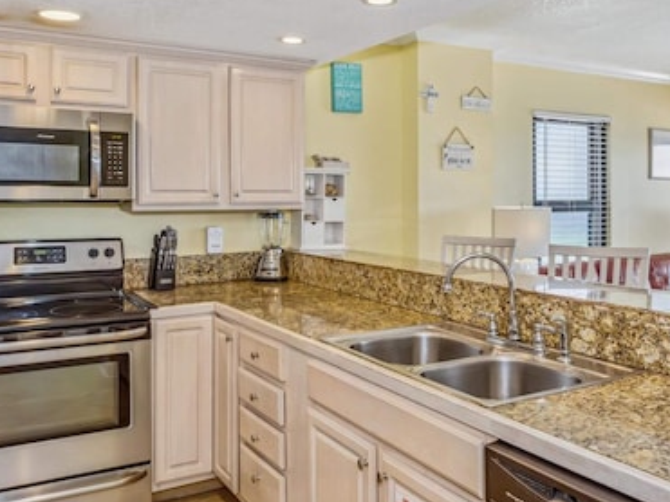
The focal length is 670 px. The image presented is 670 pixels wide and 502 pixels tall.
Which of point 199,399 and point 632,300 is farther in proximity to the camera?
point 199,399

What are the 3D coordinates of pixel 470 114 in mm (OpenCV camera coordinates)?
(950, -957, 4578)

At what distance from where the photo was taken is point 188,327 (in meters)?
3.00

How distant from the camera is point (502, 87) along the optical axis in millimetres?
5147

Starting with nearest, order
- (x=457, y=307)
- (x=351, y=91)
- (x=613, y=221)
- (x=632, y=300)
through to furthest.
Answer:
(x=632, y=300), (x=457, y=307), (x=351, y=91), (x=613, y=221)

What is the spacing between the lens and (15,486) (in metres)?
2.68

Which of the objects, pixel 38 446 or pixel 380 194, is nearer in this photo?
pixel 38 446

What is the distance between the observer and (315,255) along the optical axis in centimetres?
355

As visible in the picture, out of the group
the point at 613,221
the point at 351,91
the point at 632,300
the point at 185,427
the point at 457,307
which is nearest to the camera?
the point at 632,300

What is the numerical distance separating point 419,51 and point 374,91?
16.0 inches

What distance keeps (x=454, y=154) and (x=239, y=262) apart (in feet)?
5.57

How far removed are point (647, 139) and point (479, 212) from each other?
92.7 inches

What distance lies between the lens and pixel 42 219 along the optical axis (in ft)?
10.8

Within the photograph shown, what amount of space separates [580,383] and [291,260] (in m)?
2.18

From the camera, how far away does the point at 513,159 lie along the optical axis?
521 cm

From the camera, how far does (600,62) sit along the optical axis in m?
5.44

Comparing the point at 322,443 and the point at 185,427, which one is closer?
the point at 322,443

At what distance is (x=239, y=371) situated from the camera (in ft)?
9.33

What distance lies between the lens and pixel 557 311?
6.78 ft

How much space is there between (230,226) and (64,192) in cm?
101

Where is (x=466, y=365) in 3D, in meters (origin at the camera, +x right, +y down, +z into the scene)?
(0.39, 0.34, 2.01)

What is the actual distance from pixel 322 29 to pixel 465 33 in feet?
6.03

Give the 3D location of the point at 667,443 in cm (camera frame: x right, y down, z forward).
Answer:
(65, 37, 131)
